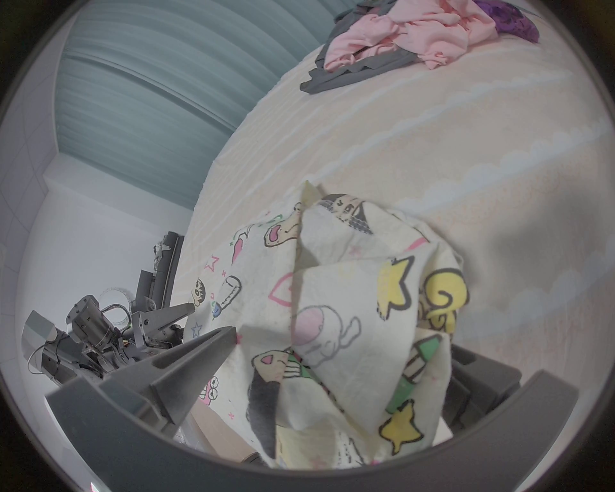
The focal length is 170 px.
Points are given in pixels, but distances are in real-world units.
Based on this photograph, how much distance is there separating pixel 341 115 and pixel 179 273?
0.927m

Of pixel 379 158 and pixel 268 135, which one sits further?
pixel 268 135

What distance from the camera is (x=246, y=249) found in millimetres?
166

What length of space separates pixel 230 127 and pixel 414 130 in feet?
5.637

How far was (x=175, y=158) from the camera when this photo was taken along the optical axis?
140.4 centimetres

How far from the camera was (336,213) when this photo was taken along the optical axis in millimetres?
127

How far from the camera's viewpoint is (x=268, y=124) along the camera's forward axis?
1.308 feet

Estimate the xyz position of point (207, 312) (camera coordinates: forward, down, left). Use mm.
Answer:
(191, 86, 132)

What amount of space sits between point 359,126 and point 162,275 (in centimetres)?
258.1

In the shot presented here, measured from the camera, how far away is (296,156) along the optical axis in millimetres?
216

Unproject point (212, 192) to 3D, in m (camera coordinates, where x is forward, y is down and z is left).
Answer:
(0.651, -0.242, 0.418)

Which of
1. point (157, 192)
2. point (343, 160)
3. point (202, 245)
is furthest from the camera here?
point (157, 192)

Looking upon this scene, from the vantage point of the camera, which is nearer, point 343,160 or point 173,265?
point 343,160

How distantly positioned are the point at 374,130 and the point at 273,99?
2.246ft

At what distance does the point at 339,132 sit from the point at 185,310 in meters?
0.283

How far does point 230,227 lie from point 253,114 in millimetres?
816

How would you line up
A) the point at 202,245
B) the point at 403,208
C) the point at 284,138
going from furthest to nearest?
the point at 202,245 > the point at 284,138 > the point at 403,208

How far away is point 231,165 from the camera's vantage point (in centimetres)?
54.5

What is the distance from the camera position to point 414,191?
0.096 meters

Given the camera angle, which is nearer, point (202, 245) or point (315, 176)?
point (315, 176)

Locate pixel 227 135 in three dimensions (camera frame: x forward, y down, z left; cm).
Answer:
(130.6, -106.8, 75.4)

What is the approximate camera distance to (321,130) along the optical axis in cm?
19.5

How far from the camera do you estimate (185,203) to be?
82.53 inches
